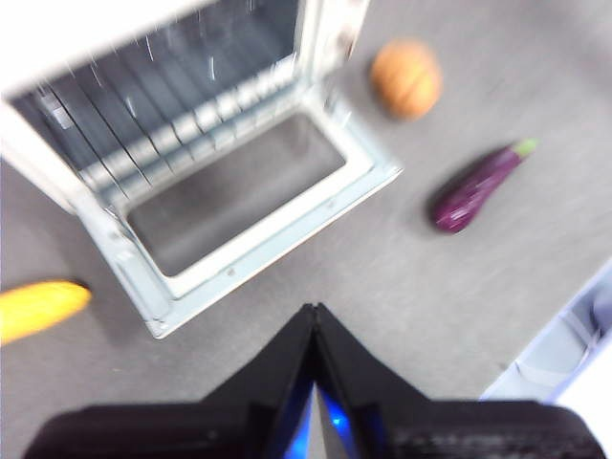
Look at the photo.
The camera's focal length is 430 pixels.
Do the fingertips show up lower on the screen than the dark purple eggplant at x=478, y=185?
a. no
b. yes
b. yes
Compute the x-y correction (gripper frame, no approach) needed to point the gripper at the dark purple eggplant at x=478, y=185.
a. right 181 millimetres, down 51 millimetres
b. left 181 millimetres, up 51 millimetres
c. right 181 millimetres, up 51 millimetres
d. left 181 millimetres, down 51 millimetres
a. right 181 millimetres, down 51 millimetres
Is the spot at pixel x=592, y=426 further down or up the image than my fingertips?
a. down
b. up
a. down
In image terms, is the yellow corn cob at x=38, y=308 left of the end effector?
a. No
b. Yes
b. Yes
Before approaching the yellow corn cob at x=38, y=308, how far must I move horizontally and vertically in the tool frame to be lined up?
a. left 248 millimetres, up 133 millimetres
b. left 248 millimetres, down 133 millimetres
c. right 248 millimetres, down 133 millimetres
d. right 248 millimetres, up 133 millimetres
b. left 248 millimetres, down 133 millimetres
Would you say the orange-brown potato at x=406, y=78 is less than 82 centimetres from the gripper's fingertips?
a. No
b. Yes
b. Yes
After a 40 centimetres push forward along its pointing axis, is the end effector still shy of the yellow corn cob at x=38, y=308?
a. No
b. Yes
a. No
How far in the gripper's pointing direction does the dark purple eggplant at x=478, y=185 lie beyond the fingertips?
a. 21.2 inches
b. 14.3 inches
b. 14.3 inches
